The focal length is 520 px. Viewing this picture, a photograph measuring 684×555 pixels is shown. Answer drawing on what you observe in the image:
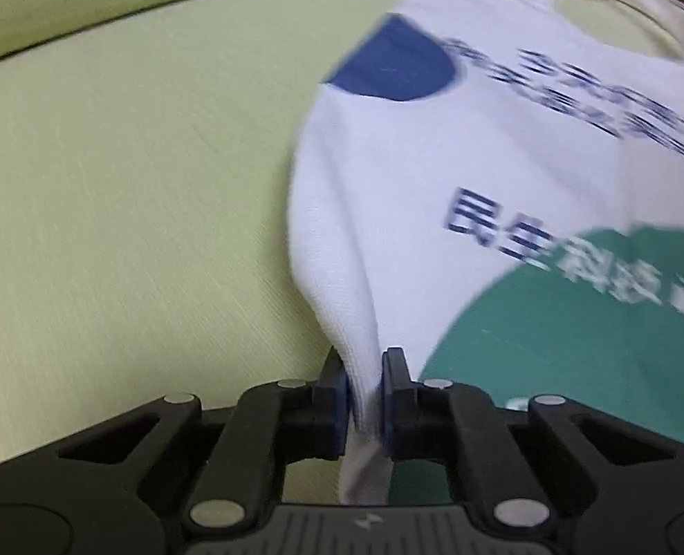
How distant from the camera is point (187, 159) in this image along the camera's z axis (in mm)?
260

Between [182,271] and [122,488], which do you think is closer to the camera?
[122,488]

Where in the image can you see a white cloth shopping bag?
(544, 179)

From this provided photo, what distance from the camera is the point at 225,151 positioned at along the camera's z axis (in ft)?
0.864

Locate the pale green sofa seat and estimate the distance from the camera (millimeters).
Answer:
(60, 241), 232 millimeters

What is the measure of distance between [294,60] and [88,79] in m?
0.139

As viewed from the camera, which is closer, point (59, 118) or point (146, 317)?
point (146, 317)

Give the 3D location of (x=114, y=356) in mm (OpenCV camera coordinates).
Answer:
(-97, 35, 203)

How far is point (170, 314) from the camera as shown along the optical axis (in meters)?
0.215

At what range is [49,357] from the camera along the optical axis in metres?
0.197

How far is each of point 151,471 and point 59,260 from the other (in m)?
0.189

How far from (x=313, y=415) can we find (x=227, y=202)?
162 mm

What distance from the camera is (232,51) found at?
312 mm

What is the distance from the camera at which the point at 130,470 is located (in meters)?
0.073

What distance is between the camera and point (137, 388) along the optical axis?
195 millimetres

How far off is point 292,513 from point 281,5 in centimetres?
37.4

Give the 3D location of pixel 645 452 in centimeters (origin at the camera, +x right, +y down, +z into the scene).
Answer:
(5.4, 3.3, 7.7)

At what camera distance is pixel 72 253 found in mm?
228

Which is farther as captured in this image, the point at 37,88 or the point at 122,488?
the point at 37,88
